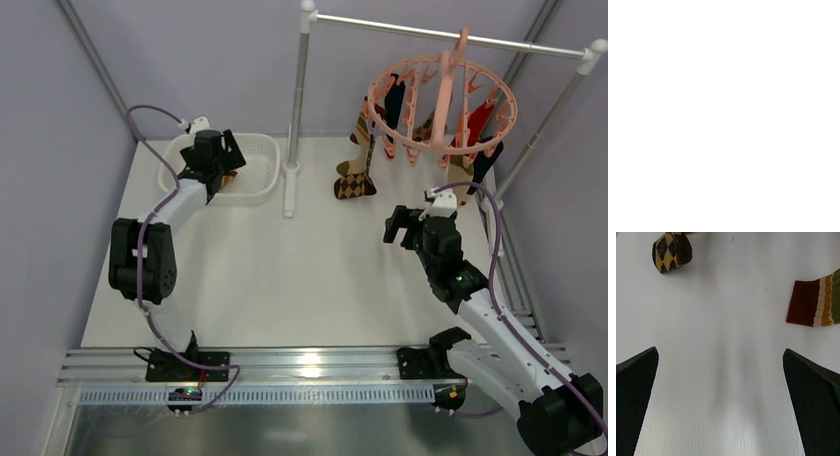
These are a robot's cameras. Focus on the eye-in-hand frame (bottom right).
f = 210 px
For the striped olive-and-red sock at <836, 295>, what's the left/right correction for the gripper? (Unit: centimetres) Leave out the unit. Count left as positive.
-14.4

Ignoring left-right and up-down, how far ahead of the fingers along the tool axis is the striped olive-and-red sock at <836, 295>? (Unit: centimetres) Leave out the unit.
11.7

